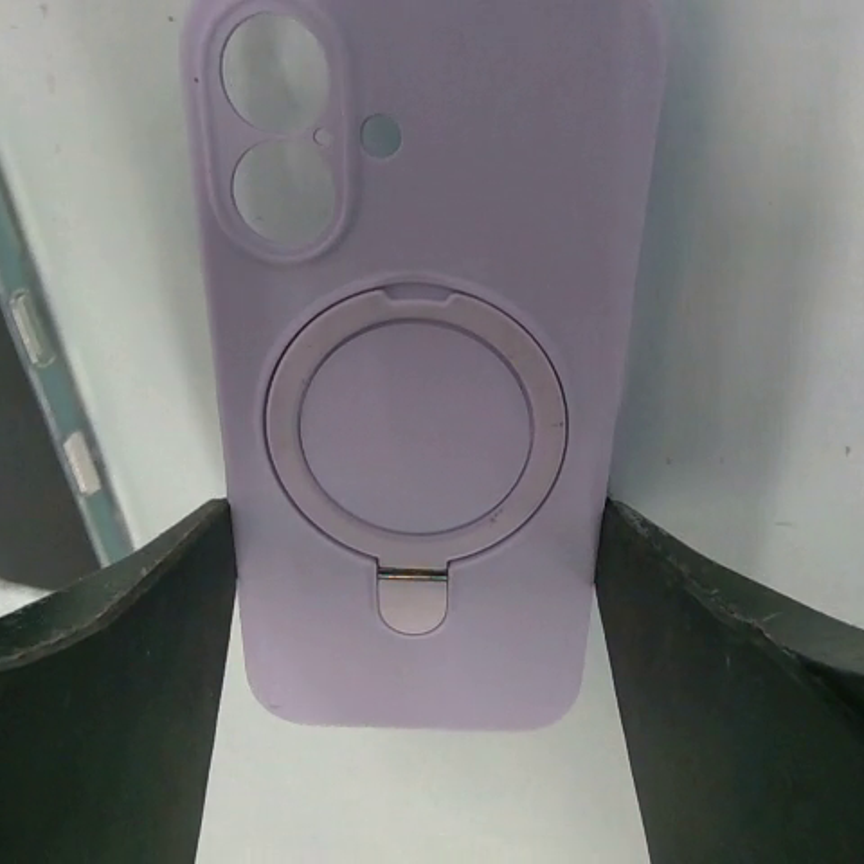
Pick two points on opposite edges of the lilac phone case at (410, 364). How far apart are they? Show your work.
Actual size: about 7.4 cm
Edges: (216, 364), (623, 364)
Size in the image = 623 - 216 = 407 px
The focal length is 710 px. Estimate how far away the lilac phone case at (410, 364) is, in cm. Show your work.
Distance = focal length * actual size / size in the image = 710 * 7.4 / 407 = 12.9 cm
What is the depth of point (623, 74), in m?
0.109
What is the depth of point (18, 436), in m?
0.206
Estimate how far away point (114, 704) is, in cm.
8.4
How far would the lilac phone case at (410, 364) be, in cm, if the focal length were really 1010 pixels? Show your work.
Distance = focal length * actual size / size in the image = 1010 * 7.4 / 407 = 18.4 cm
